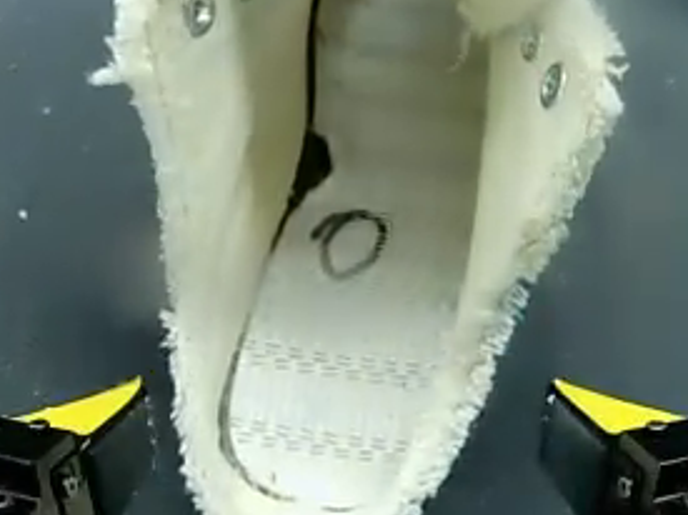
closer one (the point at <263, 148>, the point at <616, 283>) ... point at <263, 148>
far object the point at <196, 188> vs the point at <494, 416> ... point at <494, 416>
